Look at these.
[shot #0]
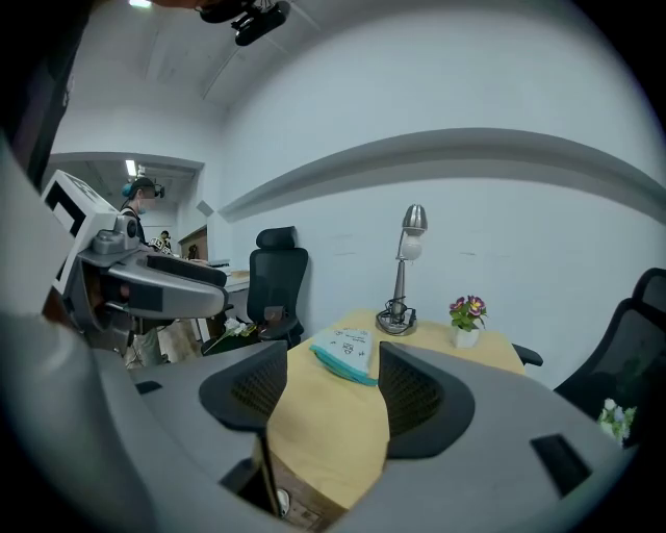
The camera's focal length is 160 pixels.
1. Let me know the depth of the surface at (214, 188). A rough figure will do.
1572 mm
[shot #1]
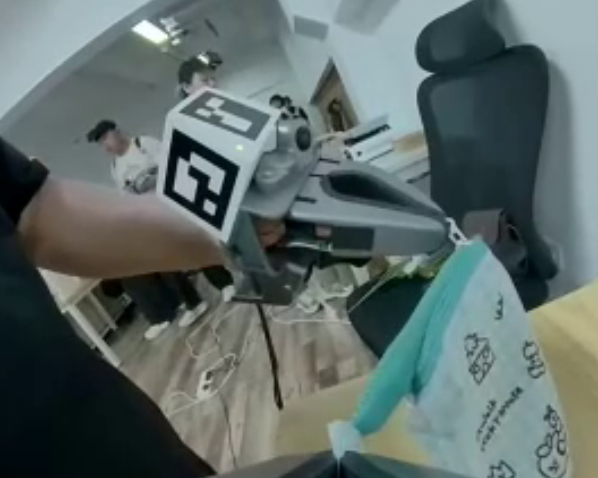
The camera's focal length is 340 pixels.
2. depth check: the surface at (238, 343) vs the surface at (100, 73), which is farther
the surface at (100, 73)
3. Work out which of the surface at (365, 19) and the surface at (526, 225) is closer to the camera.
the surface at (526, 225)
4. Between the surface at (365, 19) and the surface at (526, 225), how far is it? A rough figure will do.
1549 mm
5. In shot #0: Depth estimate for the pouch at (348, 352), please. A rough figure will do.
323 mm
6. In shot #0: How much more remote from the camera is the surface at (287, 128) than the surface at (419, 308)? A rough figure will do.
163 mm
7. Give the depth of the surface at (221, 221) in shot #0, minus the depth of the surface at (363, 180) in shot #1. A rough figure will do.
1450 mm
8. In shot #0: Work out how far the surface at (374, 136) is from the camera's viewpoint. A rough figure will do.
591 mm
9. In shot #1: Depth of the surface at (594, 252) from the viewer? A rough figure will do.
718 mm
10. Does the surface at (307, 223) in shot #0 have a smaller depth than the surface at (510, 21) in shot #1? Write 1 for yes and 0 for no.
0
